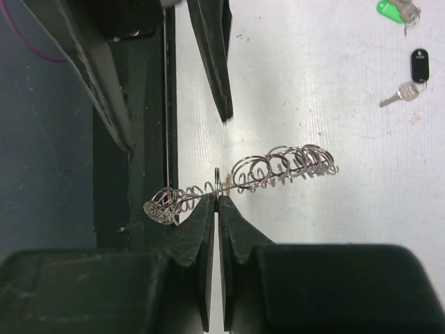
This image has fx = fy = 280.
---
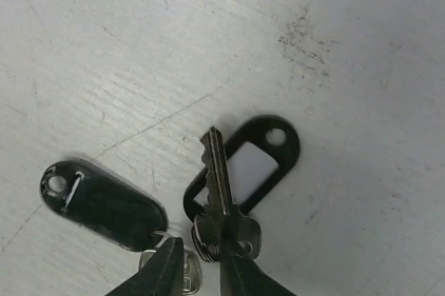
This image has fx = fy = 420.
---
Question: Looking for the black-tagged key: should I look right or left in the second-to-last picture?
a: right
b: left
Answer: a: right

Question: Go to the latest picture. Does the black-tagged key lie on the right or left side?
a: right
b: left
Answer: b: left

